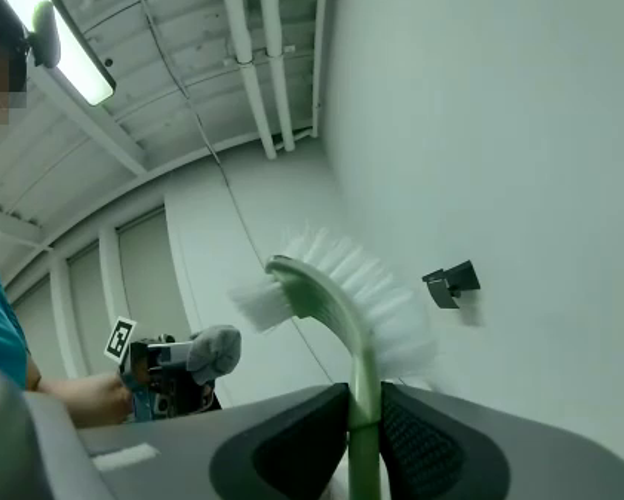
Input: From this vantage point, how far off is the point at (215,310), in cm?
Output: The depth is 175.8 centimetres.
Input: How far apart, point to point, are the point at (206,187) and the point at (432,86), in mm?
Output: They're about 2022 millimetres apart.
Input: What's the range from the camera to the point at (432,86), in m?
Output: 0.521 metres or so.
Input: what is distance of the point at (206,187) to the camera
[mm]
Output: Close to 2067 millimetres.
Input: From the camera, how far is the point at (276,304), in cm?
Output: Maybe 12.9 centimetres.
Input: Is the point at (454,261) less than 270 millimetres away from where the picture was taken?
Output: no
